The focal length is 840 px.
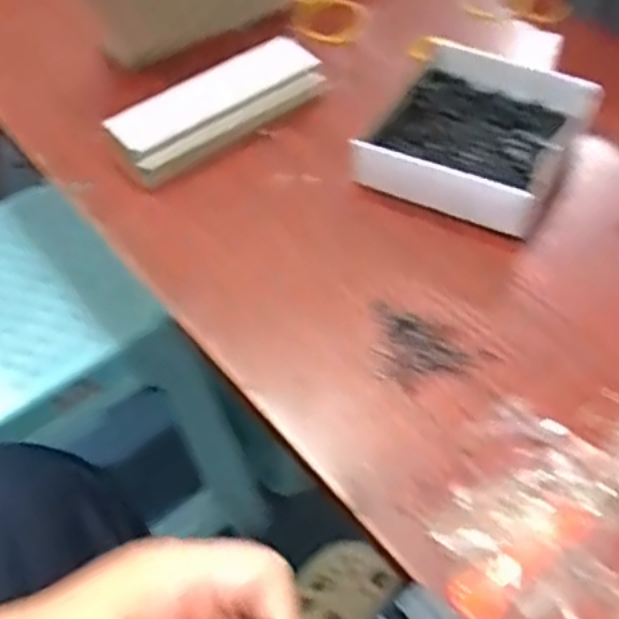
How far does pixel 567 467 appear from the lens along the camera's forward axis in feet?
1.167

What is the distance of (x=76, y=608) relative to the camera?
28.4 cm

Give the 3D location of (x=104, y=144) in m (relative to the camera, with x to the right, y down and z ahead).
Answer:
(-0.117, -0.094, 0.473)

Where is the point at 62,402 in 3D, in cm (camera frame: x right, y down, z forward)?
(-22.1, 8.3, 74.3)

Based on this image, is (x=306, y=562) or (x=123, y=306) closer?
(x=123, y=306)

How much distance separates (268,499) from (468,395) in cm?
72.8

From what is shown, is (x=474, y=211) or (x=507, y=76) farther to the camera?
(x=507, y=76)

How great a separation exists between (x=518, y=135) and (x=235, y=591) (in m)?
0.298

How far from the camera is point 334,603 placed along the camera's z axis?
3.198ft

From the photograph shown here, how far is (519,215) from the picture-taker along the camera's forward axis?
43.4 cm

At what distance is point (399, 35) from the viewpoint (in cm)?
56.3

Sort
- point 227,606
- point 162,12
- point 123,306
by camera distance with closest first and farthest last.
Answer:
1. point 227,606
2. point 162,12
3. point 123,306

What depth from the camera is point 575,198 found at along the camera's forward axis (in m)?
0.455

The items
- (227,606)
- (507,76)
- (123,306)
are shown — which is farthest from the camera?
(123,306)

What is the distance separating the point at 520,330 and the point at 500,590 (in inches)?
5.12

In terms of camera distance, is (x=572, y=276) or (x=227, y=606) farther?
(x=572, y=276)

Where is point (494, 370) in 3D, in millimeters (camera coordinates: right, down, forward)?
(84, 28, 386)

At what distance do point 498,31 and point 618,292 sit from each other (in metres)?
0.235

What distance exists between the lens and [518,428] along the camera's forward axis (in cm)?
36.7

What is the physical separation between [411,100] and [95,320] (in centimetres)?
41.9

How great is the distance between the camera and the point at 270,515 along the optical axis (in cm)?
107.0

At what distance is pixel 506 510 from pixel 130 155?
10.74 inches

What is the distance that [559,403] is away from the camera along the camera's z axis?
0.374 m
